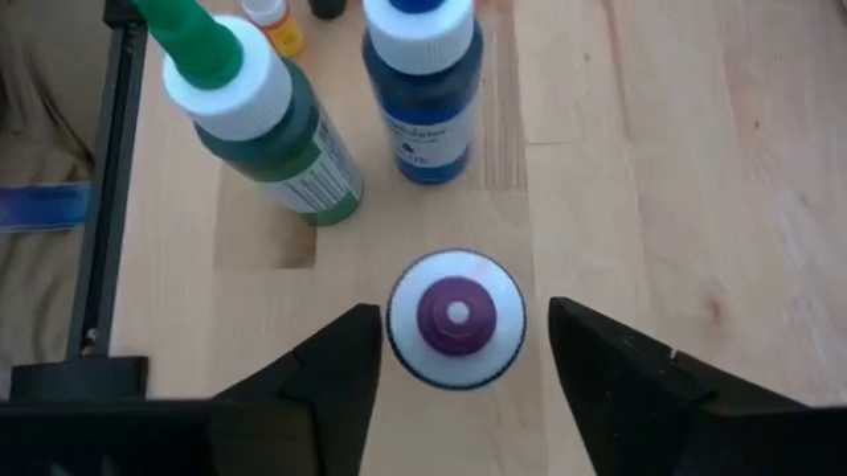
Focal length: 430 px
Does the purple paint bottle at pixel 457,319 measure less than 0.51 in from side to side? No.
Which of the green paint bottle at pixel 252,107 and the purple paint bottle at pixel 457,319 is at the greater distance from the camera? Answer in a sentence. When the green paint bottle at pixel 252,107 and the purple paint bottle at pixel 457,319 are compared by camera distance, the farther is the green paint bottle.
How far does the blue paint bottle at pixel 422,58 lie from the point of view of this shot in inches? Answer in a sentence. The distance from the camera to the blue paint bottle at pixel 422,58 is 4.2 in.
